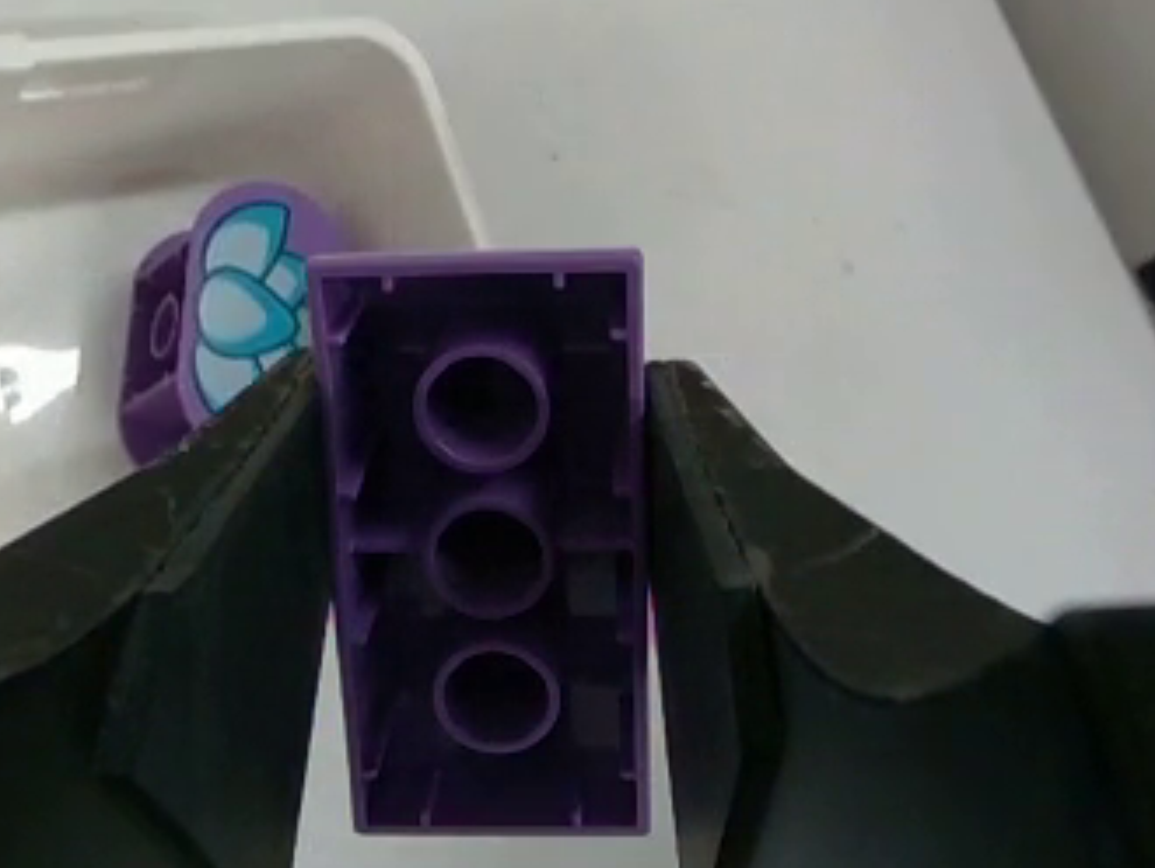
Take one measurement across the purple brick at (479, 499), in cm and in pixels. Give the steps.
Actual size ≈ 5.9 cm
Opposite edges: (476, 253), (485, 831)
Size in the image = √((485 − 476)² + (831 − 253)²) = 578 px
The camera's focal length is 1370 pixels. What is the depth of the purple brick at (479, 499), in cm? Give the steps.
Depth = focal length × actual size ÷ size in the image = 1370 × 5.9 ÷ 578 = 14.0 cm
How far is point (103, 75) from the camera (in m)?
0.254
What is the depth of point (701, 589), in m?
0.096
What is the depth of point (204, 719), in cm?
8.5
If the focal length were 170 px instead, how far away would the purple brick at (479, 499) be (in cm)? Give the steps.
Depth = focal length × actual size ÷ size in the image = 170 × 5.9 ÷ 578 = 1.7 cm
